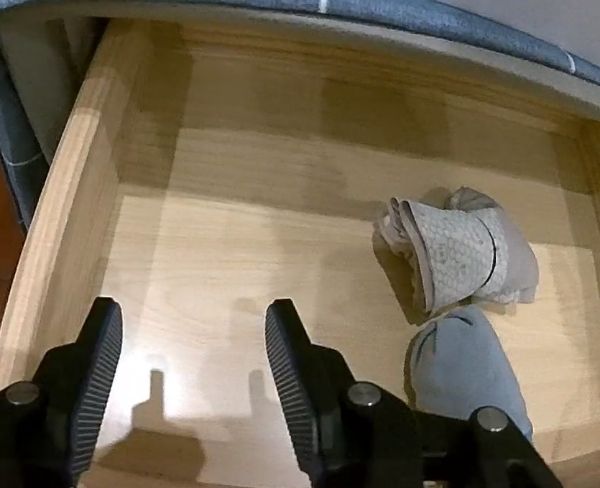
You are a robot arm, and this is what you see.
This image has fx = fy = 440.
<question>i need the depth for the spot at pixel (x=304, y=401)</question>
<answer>86 mm</answer>
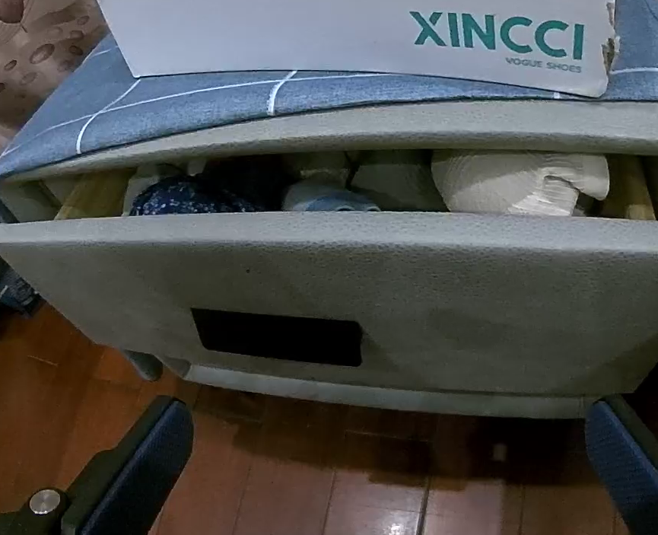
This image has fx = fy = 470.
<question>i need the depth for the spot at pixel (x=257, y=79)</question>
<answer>233 mm</answer>
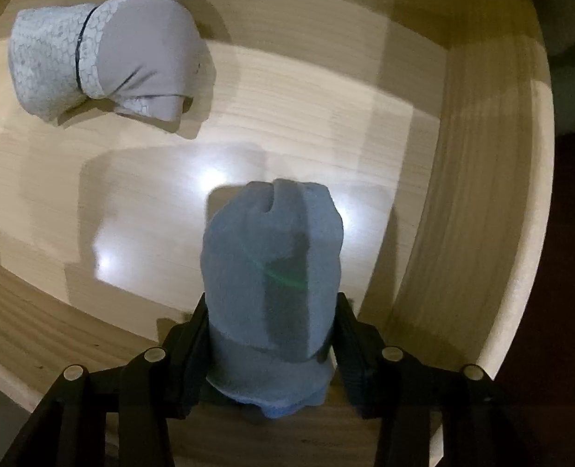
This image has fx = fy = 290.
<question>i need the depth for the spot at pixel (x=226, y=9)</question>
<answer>113 mm</answer>
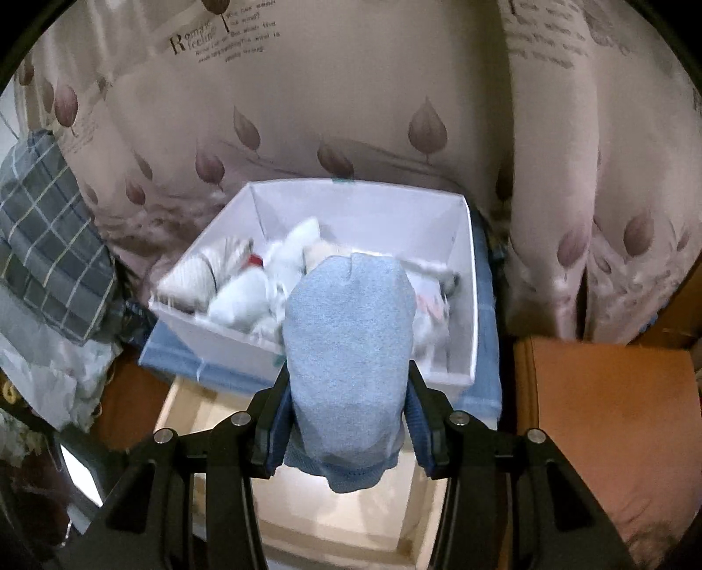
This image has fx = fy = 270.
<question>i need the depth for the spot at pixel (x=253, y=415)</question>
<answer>78 mm</answer>
